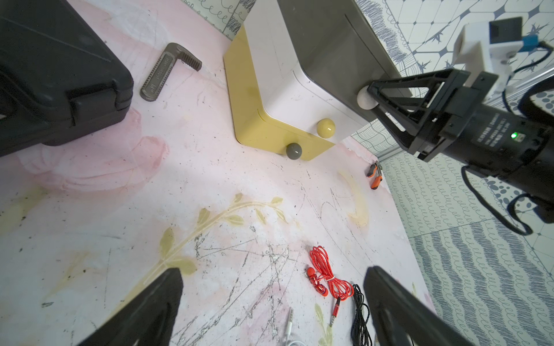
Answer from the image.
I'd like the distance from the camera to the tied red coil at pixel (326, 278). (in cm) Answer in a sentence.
Relative to the camera, the tied red coil at pixel (326, 278) sits at a depth of 31.5cm.

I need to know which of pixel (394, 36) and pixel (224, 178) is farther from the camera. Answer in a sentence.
Of pixel (394, 36) and pixel (224, 178), the more distant from the viewpoint is pixel (394, 36).

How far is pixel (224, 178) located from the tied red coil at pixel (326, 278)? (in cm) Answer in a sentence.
A string stretched from pixel (224, 178) to the tied red coil at pixel (326, 278) would measure 22.3cm.

